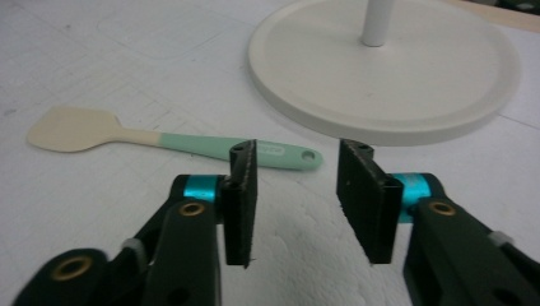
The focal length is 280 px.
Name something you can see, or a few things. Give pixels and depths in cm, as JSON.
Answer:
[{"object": "spatula", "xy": [191, 140], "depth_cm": 17.6}]

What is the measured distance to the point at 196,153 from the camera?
17.4 cm

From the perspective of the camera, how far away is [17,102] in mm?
221

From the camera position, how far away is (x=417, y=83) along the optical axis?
0.630 feet

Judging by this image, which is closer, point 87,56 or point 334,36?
point 334,36

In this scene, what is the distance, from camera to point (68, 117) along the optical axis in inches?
8.02

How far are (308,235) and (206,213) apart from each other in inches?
3.29

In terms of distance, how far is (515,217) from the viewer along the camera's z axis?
137 mm

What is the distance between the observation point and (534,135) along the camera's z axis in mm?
171

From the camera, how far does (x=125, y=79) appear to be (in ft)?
0.763

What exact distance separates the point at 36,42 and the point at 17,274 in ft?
0.868

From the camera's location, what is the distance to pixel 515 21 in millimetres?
261

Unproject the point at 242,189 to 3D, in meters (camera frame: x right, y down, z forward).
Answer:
(-0.007, 0.010, 0.073)

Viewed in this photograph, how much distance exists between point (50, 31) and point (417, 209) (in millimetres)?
395

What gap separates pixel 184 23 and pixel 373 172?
285 millimetres

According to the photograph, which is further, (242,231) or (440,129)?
(440,129)

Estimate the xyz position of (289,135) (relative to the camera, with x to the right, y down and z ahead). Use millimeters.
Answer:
(13, -11, 183)

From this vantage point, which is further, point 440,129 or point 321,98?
point 321,98
